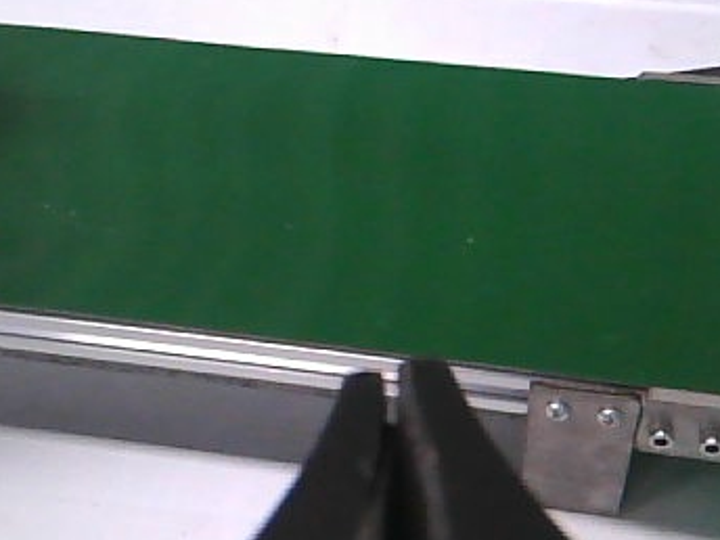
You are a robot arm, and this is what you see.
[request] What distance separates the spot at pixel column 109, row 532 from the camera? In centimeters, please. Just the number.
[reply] 34.1
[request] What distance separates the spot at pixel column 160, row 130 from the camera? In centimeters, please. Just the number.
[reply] 37.1
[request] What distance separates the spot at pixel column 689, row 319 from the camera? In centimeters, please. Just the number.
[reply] 30.5
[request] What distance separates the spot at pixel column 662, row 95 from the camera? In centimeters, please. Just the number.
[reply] 37.0
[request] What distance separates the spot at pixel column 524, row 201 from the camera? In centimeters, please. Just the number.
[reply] 34.0
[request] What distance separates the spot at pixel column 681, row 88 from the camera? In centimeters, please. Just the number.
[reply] 37.3
